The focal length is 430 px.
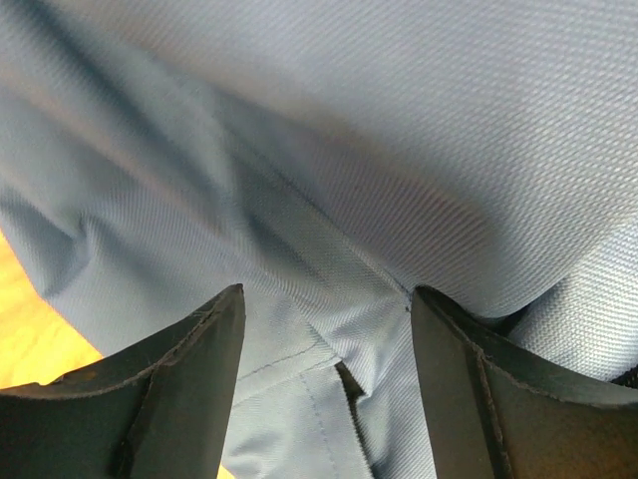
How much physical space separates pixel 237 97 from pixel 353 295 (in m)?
0.072

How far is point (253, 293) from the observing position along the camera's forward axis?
0.156 metres

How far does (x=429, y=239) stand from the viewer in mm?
115

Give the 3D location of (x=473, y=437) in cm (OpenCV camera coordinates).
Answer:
(3.1, 4.0, 8.5)

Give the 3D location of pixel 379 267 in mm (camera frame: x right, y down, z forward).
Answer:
(19, 9, 136)

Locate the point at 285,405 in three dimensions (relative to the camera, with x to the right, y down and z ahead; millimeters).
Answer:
(-14, 70, 181)

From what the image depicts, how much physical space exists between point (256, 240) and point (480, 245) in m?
0.072

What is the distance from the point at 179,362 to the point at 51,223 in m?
0.112

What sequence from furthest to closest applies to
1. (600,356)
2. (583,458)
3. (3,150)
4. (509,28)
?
1. (3,150)
2. (600,356)
3. (509,28)
4. (583,458)

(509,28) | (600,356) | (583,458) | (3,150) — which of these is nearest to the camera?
(583,458)

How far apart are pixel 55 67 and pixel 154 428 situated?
0.348 ft

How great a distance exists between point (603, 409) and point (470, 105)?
6.4 centimetres

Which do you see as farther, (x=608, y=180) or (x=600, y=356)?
(x=600, y=356)

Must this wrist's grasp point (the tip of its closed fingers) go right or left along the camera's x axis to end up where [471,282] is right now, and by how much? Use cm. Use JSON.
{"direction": "right", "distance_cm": 3.8}

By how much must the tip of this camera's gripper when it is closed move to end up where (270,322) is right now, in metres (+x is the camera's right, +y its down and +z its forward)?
(-0.021, 0.012, 0.012)

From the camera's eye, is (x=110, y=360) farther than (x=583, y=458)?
Yes

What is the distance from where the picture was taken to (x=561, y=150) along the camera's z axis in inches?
3.44

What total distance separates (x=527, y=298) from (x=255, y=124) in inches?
3.44

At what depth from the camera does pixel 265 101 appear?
11.4cm

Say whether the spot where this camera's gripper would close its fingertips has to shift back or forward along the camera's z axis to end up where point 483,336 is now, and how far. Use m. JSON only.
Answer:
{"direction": "back", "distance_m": 0.051}

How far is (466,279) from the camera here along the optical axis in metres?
0.116

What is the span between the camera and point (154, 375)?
0.075m

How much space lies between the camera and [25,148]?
0.479ft

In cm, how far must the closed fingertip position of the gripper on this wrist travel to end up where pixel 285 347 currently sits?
3.2

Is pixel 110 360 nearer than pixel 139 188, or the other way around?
pixel 110 360

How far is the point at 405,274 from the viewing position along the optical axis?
128mm

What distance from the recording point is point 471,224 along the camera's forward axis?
10.5 centimetres
